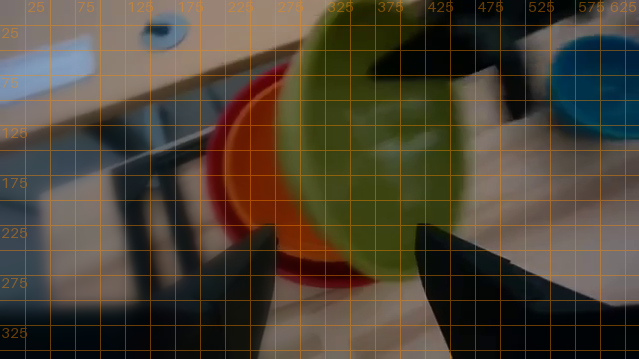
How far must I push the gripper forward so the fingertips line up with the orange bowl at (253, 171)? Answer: 0.240 m.
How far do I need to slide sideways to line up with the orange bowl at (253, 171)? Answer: Left: 0.087 m.
